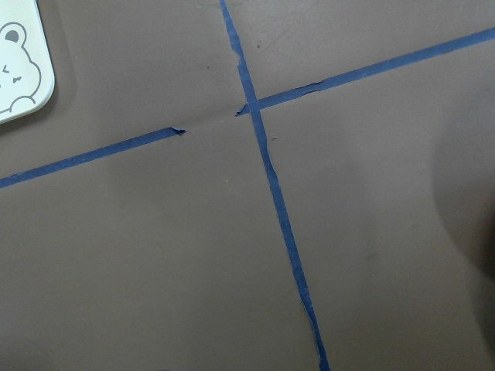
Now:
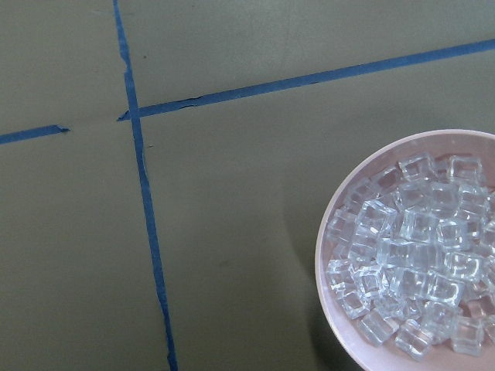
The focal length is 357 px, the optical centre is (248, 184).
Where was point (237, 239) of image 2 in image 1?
[383, 229]
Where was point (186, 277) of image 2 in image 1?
[330, 275]
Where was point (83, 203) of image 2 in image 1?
[208, 206]
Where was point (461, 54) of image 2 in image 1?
out of view
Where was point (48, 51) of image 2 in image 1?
[154, 52]
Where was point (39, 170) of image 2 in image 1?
[157, 176]
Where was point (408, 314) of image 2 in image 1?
out of view
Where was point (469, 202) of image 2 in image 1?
out of view
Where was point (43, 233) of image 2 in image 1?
[168, 242]
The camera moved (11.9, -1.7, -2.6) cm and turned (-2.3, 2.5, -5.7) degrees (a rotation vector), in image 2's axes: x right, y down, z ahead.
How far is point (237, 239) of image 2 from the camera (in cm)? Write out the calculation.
Same point in image 1: (383, 229)
Lens distortion: small
Corrected for the turn = (383, 229) rotated by (2.3, -2.5, 5.7) degrees = (361, 226)
Disparity in x = 361 - 237 = 124 px
Pixels from centre = 361 - 248 = 113 px
Depth = (focal length × move right - pixels from centre × move ahead) / disparity = (357 × 11.9 - 113 × (-2.6)) / 124 = (4248.3 - (-293.8)) / 124 = 4542.1 / 124 = 36.6 cm
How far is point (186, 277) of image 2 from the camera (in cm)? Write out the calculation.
Same point in image 1: (330, 275)
Lens distortion: small
Corrected for the turn = (330, 275) rotated by (2.3, -2.5, 5.7) degrees = (305, 266)
Disparity in x = 305 - 186 = 119 px
Pixels from centre = 305 - 248 = 57 px
Depth = (focal length × move right - pixels from centre × move ahead) / disparity = (357 × 11.9 - 57 × (-2.6)) / 119 = (4248.3 - (-148.2)) / 119 = 4396.5 / 119 = 36.9 cm
